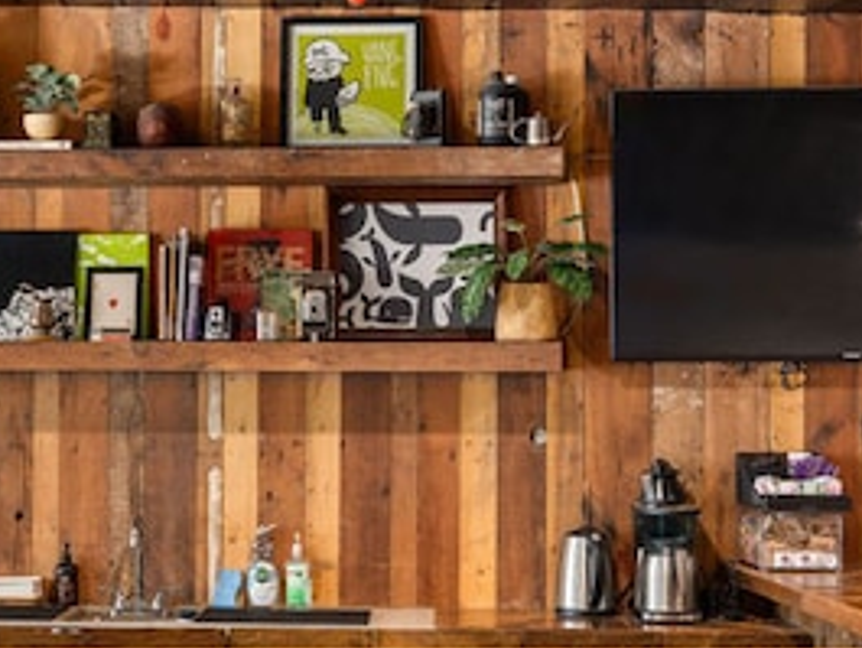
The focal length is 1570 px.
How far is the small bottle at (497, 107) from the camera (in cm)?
409.4
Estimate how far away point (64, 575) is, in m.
4.21
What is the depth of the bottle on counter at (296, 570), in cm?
419.5
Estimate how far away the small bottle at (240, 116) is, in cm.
419.1
